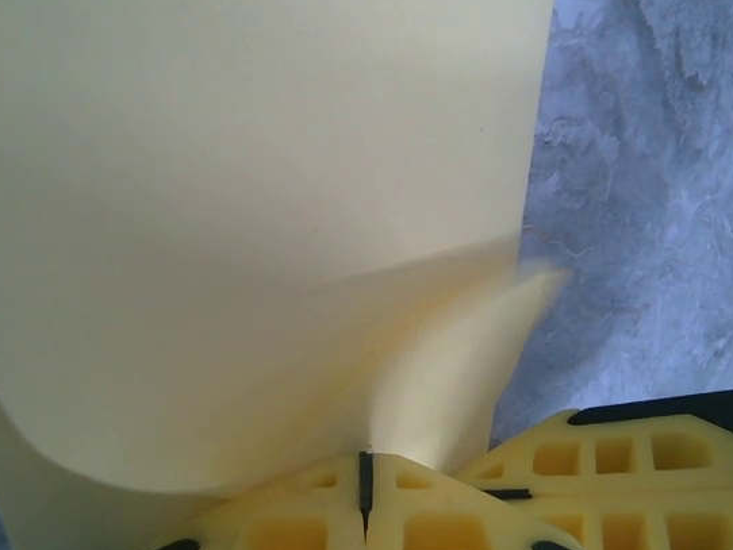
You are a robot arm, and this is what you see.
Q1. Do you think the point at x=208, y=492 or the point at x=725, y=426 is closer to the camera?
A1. The point at x=208, y=492.

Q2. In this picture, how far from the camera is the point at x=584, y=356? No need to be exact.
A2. 17 centimetres.

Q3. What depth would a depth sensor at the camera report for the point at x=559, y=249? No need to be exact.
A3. 13 centimetres.

